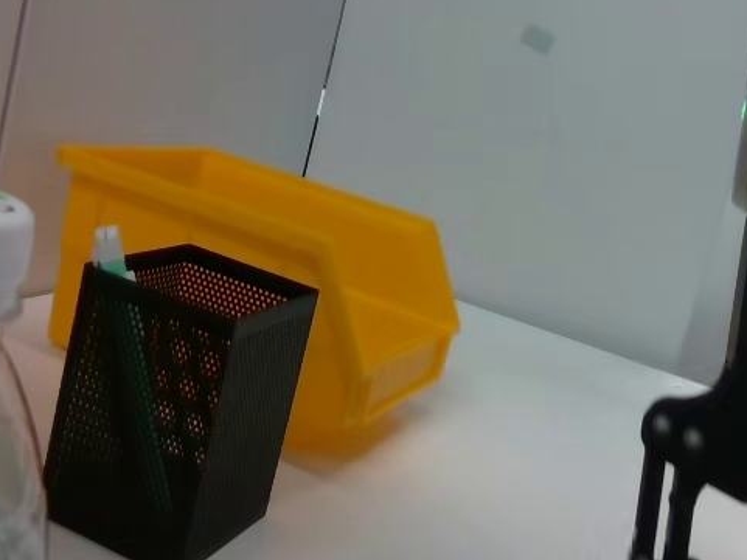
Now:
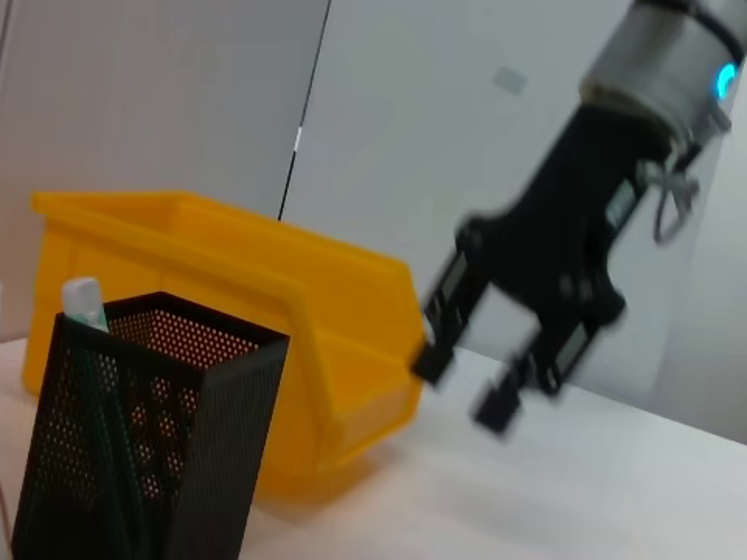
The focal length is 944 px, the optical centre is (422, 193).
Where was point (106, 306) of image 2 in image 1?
[132, 259]
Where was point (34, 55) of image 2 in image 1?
[59, 6]
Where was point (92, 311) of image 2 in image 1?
[120, 261]
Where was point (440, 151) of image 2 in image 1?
[465, 110]
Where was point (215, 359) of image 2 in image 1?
[243, 311]
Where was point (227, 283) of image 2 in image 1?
[254, 237]
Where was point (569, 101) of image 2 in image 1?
[598, 60]
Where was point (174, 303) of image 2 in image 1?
[202, 255]
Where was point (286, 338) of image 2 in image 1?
[315, 292]
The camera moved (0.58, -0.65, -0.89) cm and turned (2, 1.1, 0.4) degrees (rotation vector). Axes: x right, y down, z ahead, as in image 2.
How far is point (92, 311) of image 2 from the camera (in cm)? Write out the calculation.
Match in image 1: (120, 261)
Lens distortion: small
Without the rotation = (120, 261) rotated by (-2, -1.1, -0.4) degrees = (99, 297)
Shift in y = 297 − 311 = -14 px
Pixels from centre = 297 − 193 = 104 px
Depth = (focal length × move down − pixels from centre × move ahead) / shift = (944 × (-0.65) − 104 × (-0.89)) / (-14) = (-613.6 − (-92.56)) / (-14) = -521.04 / (-14) = 37.2 cm
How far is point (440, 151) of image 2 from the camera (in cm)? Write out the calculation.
Match in image 1: (465, 110)
Lens distortion: small
Without the rotation = (465, 110) rotated by (-2, -1.1, -0.4) degrees = (446, 143)
Shift in y = 143 − 151 = -8 px, too small to triangulate
Estimated depth ≈ 92.3 cm
